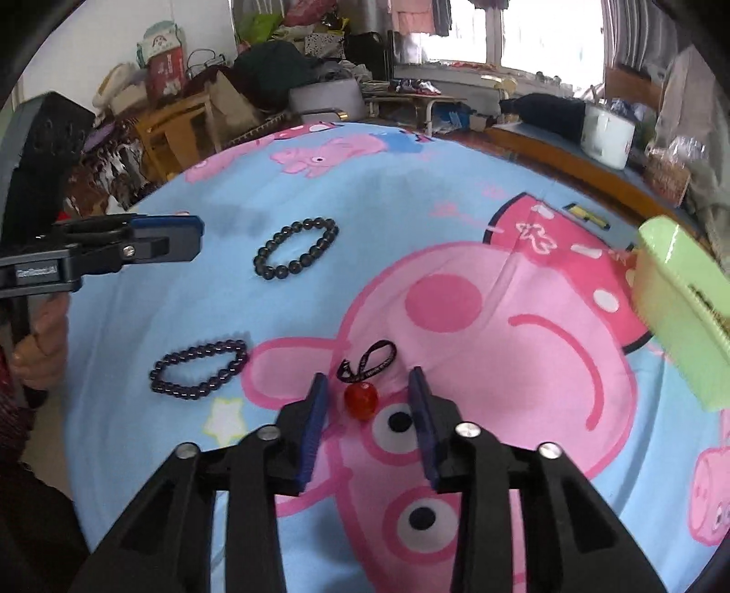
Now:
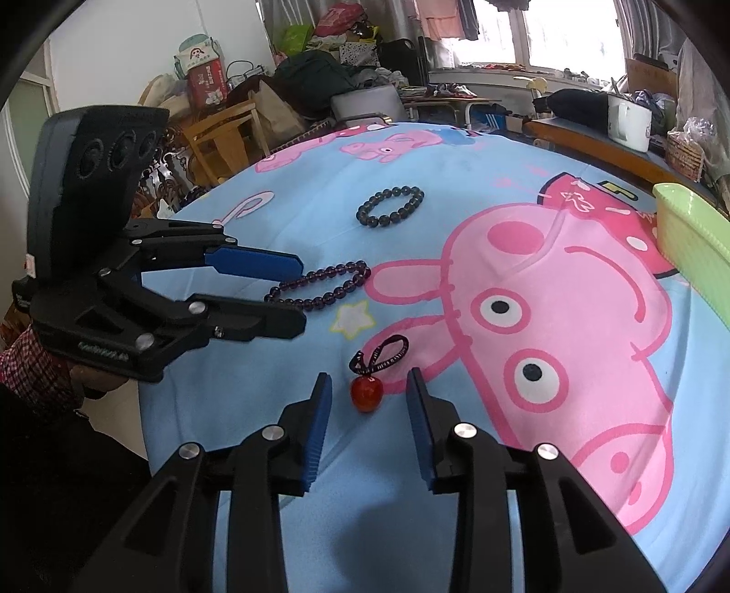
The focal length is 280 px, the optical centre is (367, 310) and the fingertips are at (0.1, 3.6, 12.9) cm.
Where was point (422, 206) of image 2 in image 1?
[332, 249]
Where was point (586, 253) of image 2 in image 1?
[537, 325]
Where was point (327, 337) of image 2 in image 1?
[201, 437]
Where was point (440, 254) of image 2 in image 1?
[338, 330]
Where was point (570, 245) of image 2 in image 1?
[518, 313]
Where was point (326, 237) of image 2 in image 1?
[216, 291]
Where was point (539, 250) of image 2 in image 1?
[472, 324]
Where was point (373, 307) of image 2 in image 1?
[247, 409]
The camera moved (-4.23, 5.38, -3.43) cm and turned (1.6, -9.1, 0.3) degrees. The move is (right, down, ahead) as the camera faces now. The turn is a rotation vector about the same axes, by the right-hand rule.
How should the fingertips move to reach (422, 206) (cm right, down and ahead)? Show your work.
Match in image 1: (332, 249)
Lens distortion: too large to triangulate
Depth by eye: about 23.5 cm
Right of the camera: about 4.9 cm
Down from the camera: about -9.4 cm
From the fingertips = (right, down, depth) - fingertips = (4.9, -9.4, 23.5) - (0.1, 3.6, 12.9) = (4.8, -13.0, 10.6) cm
If I closed now, would that point be between the fingertips? no
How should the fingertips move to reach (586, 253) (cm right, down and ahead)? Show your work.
Match in image 1: (537, 325)
Lens distortion: too large to triangulate
Depth by eye: about 15.6 cm
Right of the camera: about 16.1 cm
Down from the camera: about -4.2 cm
From the fingertips = (right, down, depth) - fingertips = (16.1, -4.2, 15.6) - (0.1, 3.6, 12.9) = (16.0, -7.8, 2.7) cm
If I closed now, would that point be between the fingertips? no
